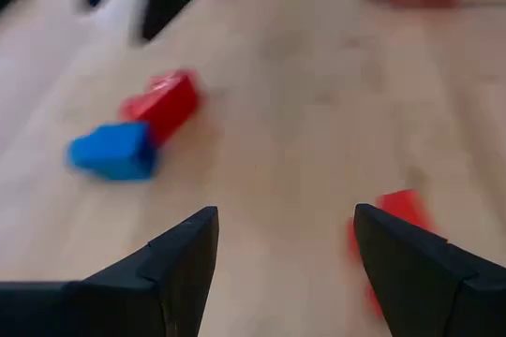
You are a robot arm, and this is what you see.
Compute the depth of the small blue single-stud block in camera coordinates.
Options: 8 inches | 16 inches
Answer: 8 inches
